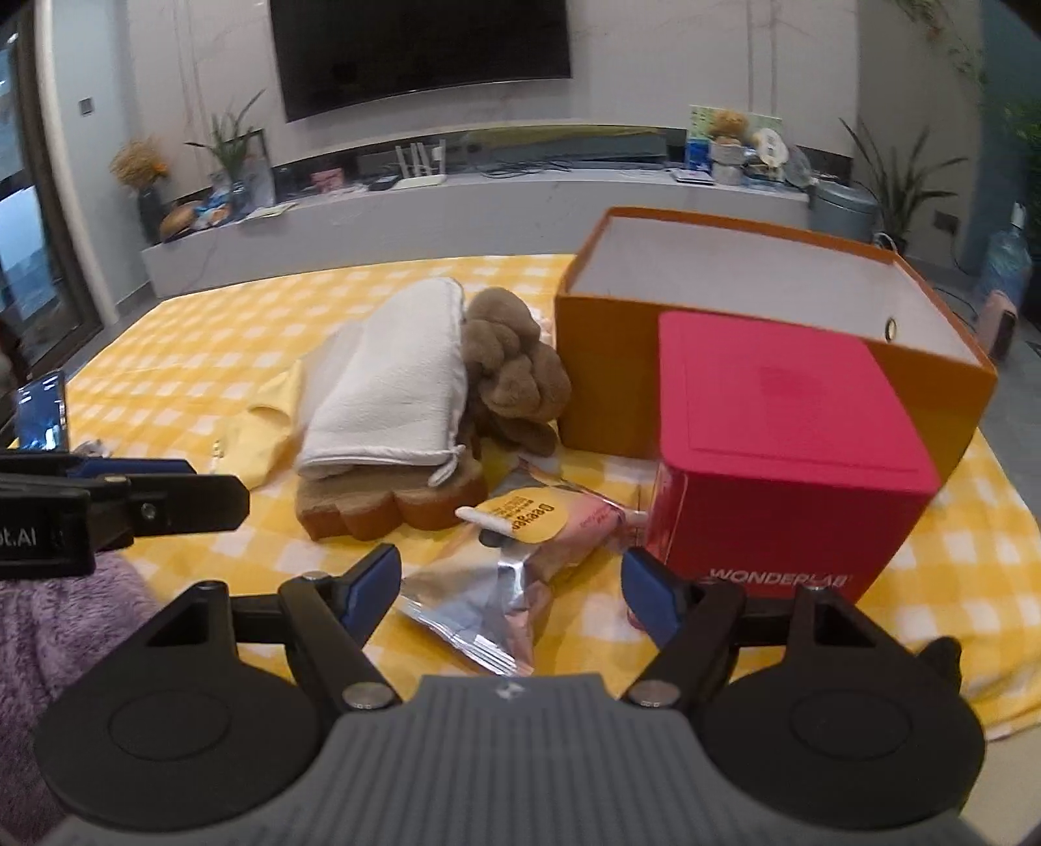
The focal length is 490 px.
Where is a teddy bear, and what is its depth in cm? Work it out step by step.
Position in the image: (518, 377)
Endpoints: (467, 373), (565, 370)
Span in the image = sqrt((565 - 467)^2 + (373 - 370)^2) = 98 px
Physical span ≈ 5.5 cm
Distance = focal length * physical span / span in the image = 490 * 5.5 / 98 = 27.5 cm
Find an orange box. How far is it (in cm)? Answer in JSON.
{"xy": [645, 262], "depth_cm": 42.6}
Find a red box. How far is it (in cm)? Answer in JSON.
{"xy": [797, 471], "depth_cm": 14.8}
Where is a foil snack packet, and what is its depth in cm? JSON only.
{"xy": [486, 595], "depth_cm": 21.3}
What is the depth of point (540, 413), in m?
0.28
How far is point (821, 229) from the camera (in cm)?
128.6
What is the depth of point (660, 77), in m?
1.40
